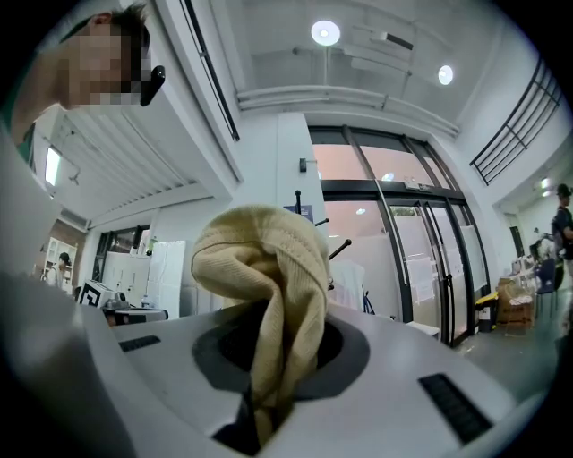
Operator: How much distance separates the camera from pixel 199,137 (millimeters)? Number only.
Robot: 843
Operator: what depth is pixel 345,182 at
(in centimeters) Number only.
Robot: 177
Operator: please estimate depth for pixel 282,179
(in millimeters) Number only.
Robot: 1565
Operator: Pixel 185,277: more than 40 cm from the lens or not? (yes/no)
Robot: yes
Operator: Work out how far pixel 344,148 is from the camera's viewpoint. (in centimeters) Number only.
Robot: 224
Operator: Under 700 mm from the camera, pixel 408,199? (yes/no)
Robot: no
